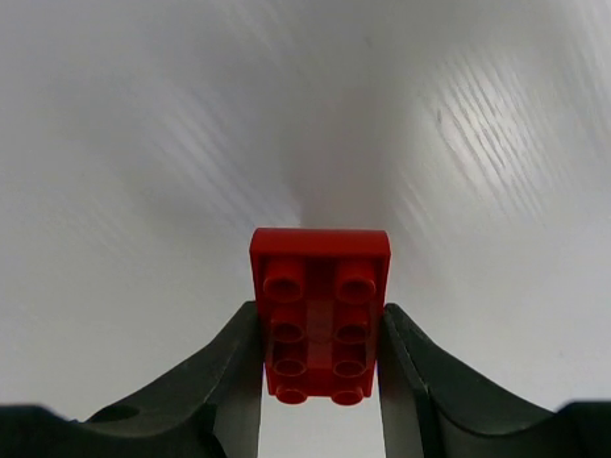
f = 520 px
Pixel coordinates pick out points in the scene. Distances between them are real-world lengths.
How distant is the spot at x=303, y=425 from the spot at x=92, y=40? -> 169 millimeters
How far away from the viewer does the spot at x=429, y=450 sit? -> 75 millimeters
The spot at x=316, y=356 vs the spot at x=57, y=83: is the first one farther from the camera? -> No
